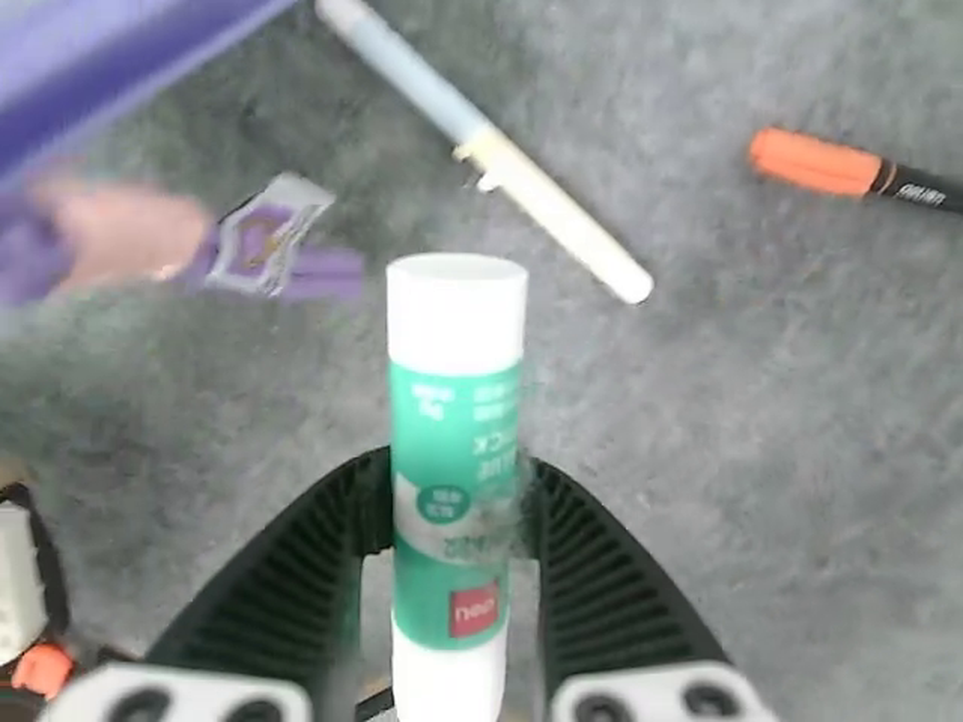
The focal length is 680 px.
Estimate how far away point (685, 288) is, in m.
0.247
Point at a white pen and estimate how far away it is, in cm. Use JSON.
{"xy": [482, 148], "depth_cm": 22.7}
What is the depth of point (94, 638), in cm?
27.4
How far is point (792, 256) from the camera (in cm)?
24.5
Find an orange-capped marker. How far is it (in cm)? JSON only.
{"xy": [841, 167], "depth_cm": 22.7}
